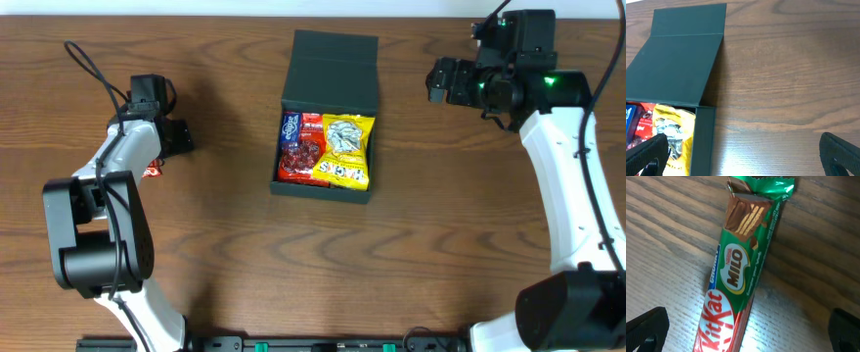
<question>Which way, up or down in its own camera frame, should the end effector shift to point directly at the green-and-red KitKat Milo bar seen at 742,265?</question>
<answer>up</answer>
<question>how far forward must the claw go to be level with the green-and-red KitKat Milo bar seen at 742,265
Report lengths in cm.</question>
<answer>1.4</answer>
